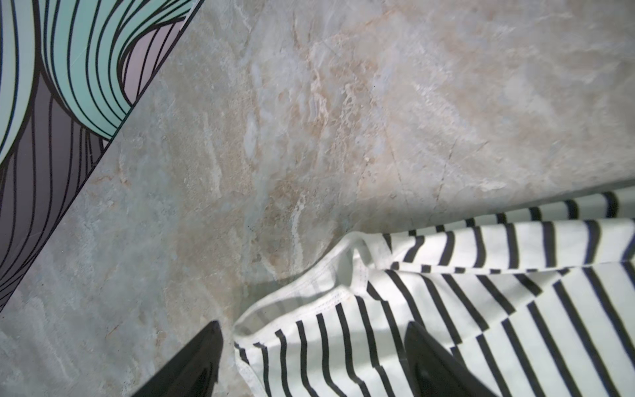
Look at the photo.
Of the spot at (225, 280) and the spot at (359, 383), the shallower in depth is the spot at (359, 383).
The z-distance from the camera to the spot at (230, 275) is 208 mm.
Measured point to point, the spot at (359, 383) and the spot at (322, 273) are 85 mm apart.
